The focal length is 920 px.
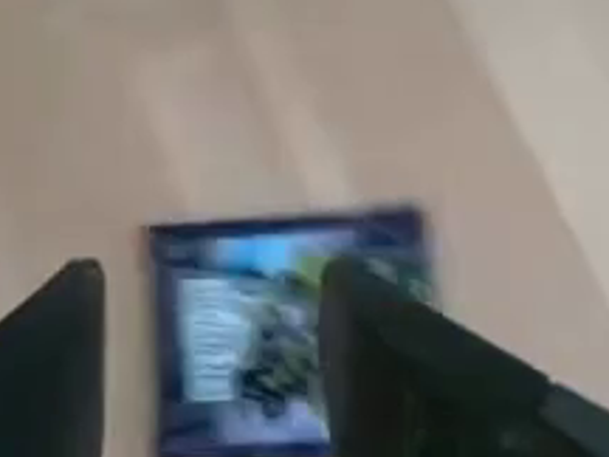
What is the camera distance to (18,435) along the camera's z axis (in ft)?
0.211

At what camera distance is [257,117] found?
0.266 m

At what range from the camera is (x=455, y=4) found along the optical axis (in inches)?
10.73

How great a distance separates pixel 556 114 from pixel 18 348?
0.707 ft

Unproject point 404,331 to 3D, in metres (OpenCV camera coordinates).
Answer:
(0.009, 0.010, 0.092)

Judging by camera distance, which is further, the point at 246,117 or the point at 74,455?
the point at 246,117

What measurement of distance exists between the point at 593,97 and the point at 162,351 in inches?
5.41

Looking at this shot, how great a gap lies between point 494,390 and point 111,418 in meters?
0.188

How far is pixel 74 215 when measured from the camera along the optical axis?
0.260m

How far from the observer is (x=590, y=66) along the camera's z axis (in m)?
0.270

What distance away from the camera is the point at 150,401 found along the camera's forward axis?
252 mm

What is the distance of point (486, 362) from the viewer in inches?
3.42

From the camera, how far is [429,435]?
0.083 meters

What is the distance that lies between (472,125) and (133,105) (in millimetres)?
96

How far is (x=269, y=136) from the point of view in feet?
0.869

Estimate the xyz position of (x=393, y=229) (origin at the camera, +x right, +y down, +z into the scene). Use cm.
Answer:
(2.3, 0.0, 25.9)

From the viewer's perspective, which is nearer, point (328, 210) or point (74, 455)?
point (74, 455)

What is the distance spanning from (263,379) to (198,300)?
27mm

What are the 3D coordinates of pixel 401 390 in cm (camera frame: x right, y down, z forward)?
(0.8, 1.5, 8.8)

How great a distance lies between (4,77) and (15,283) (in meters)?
0.063
